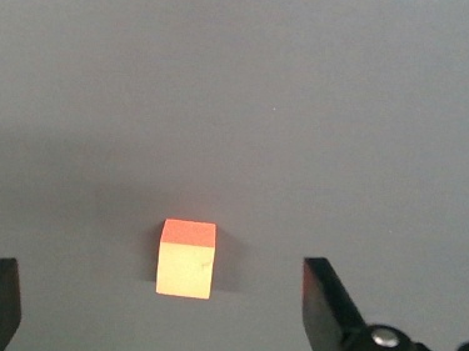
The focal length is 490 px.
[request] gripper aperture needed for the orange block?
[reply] 2.3 in
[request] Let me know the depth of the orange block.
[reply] 20.5 in
